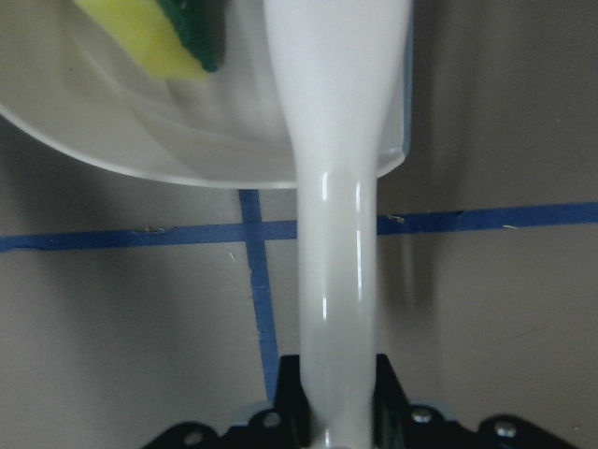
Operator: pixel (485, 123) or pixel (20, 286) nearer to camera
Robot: pixel (485, 123)
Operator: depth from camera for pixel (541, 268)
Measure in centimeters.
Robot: 20.3 cm
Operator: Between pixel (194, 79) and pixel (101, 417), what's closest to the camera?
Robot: pixel (194, 79)
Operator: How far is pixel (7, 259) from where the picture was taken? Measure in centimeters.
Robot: 24.4 cm
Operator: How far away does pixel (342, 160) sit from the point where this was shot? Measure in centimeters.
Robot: 11.7 cm
